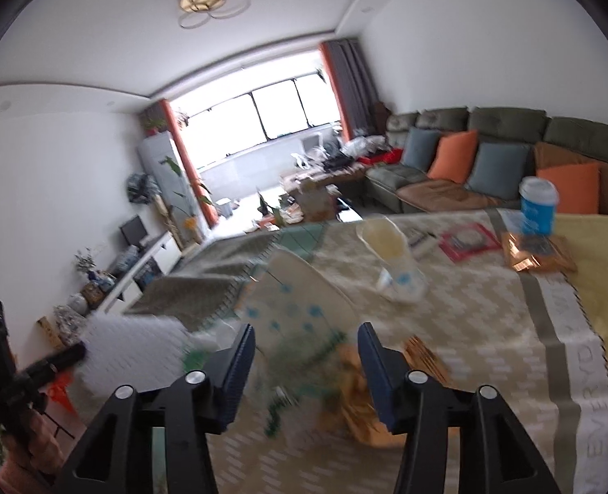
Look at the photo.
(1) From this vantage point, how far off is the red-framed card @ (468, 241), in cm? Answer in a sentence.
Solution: In this image, the depth of the red-framed card @ (468, 241) is roughly 28 centimetres.
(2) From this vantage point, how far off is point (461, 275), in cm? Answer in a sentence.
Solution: In this image, the depth of point (461, 275) is roughly 24 centimetres.
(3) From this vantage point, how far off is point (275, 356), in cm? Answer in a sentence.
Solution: In this image, the depth of point (275, 356) is roughly 17 centimetres.
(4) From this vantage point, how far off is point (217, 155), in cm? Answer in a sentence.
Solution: In this image, the depth of point (217, 155) is roughly 468 centimetres.
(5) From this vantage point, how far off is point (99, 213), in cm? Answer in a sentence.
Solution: In this image, the depth of point (99, 213) is roughly 196 centimetres.
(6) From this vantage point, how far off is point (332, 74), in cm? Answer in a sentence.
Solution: In this image, the depth of point (332, 74) is roughly 310 centimetres.
